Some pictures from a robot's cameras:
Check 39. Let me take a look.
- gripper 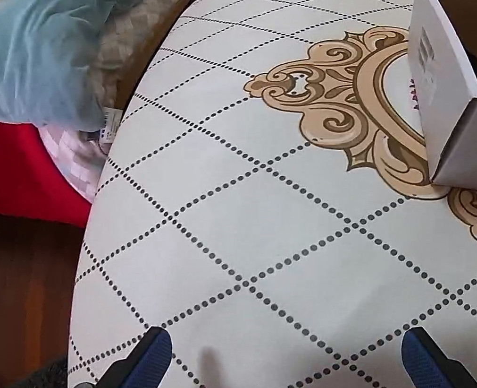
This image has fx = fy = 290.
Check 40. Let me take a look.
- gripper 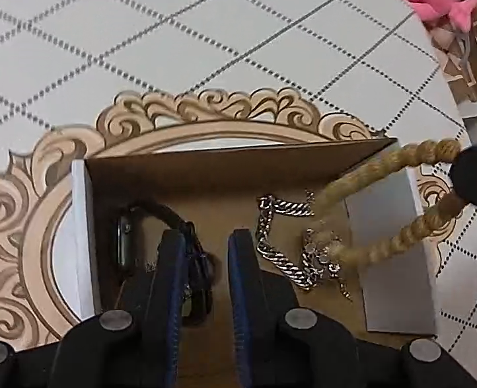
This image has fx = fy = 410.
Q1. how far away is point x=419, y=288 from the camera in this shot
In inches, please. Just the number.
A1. 8.4

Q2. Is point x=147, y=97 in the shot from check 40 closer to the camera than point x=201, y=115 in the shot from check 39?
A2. no

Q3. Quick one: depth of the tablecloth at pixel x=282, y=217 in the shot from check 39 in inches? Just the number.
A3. 5.9

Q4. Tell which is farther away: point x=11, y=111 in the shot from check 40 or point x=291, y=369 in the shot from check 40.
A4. point x=11, y=111 in the shot from check 40

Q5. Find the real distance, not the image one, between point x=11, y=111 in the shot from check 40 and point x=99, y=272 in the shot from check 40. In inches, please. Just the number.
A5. 4.7

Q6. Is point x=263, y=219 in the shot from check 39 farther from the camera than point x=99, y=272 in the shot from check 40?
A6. no

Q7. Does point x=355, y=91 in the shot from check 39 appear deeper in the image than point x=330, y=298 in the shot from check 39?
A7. yes

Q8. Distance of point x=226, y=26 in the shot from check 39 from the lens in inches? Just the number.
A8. 10.2

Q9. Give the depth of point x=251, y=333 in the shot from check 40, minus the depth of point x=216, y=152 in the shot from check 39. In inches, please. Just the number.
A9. -4.1

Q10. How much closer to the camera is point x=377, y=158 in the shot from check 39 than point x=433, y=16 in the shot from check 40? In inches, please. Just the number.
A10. 20.9

